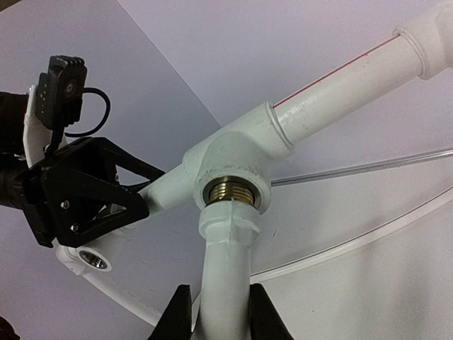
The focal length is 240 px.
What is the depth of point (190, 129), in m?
0.719
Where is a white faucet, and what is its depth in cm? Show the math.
Pixel: (228, 273)
Edge pixels: (203, 270), (250, 273)
Apparent span = sqrt((250 - 203)^2 + (273 - 270)^2) = 47 px
Actual span: about 1.9 cm
Distance = focal length * actual span / apparent span = 240 * 1.9 / 47 = 9.7 cm
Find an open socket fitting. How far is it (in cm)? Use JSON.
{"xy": [92, 260], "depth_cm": 18.9}
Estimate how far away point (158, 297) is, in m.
0.572
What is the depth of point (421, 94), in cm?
39.0
